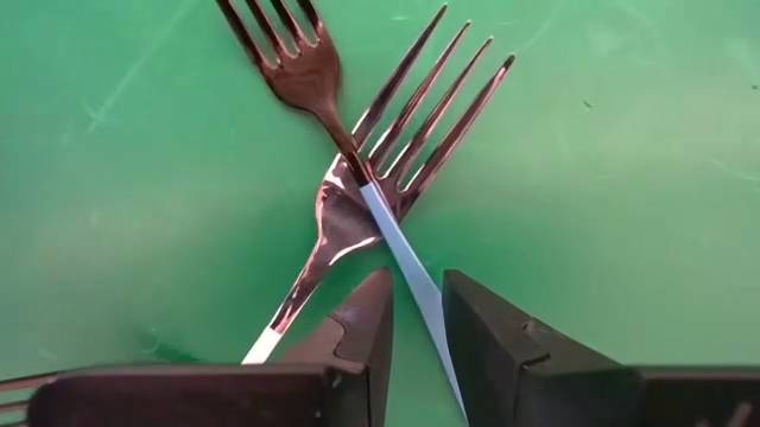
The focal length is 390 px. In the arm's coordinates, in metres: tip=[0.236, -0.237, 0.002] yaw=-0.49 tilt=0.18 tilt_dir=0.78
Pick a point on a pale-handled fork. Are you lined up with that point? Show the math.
Pale-handled fork: pixel (409, 273)
Spot straight below the gripper: (415, 275)
Gap right in the picture: about -0.002 m
Gap up in the picture: about 0.001 m
Picture right, in the arm's axes = (cos(yaw), sin(yaw)) = (cos(-0.49), sin(-0.49)) = (0.882, -0.471)
Picture up, in the arm's axes = (-sin(yaw), cos(yaw)) = (0.471, 0.882)
Move = gap right * picture right + gap up * picture up = -0.002 * (0.882, -0.471) + 0.001 * (0.471, 0.882) = (-0.001, 0.002) m
New position = tip + move = (0.236, -0.237) + (-0.001, 0.002) = (0.235, -0.235) m
Length of the move = sqrt((-0.001)^2 + 0.002^2) = 0.002 m
Lined up (within 0.02 m)? 0.002 < 0.02, so yes
